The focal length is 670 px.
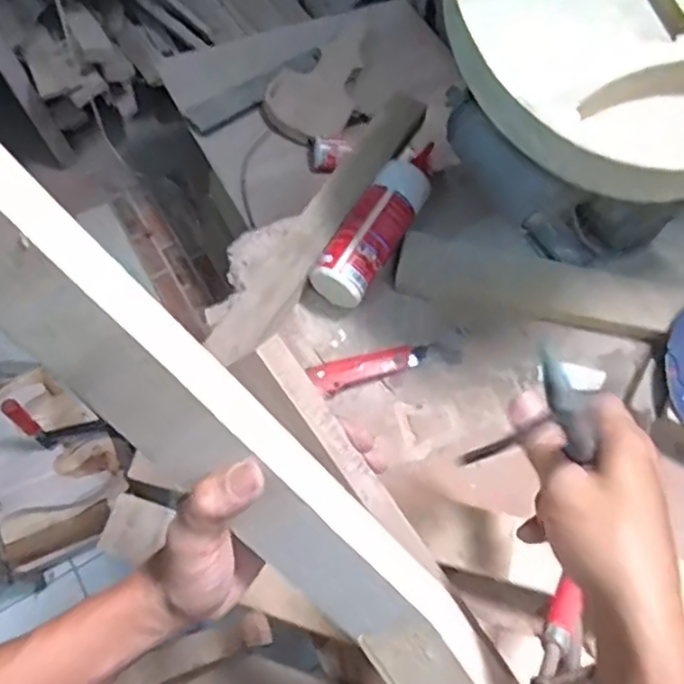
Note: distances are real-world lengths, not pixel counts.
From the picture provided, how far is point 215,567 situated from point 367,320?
1.504ft

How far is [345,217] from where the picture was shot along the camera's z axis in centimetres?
78.5

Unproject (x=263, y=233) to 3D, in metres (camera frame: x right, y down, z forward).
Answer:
(-0.095, -0.132, 0.818)

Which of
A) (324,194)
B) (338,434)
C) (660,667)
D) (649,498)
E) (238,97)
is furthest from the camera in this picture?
(238,97)

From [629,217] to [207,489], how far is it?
2.149 ft

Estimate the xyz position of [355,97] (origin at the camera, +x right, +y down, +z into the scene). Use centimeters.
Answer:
(2.9, -50.1, 138.2)

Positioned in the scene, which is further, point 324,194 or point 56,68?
point 56,68

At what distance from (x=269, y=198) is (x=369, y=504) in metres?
0.955

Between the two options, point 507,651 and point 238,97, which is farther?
point 238,97

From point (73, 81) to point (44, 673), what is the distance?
4.415 ft

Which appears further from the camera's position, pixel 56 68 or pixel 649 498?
pixel 56 68

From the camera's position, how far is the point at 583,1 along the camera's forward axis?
55.4 centimetres

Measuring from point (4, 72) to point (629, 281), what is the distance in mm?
1433

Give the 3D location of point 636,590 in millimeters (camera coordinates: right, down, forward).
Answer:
(136, 115, 310)

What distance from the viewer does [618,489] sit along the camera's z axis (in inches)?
13.40

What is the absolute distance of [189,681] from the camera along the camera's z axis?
0.621 metres

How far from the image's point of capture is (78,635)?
36.1 centimetres

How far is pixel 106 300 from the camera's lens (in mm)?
308

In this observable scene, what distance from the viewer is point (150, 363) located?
31.6cm

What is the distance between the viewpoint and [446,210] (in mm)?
837

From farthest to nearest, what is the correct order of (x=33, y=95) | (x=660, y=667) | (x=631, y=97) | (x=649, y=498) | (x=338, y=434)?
(x=33, y=95)
(x=631, y=97)
(x=338, y=434)
(x=649, y=498)
(x=660, y=667)

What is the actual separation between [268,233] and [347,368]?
20.4 centimetres

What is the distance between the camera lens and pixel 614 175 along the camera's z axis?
0.504 meters
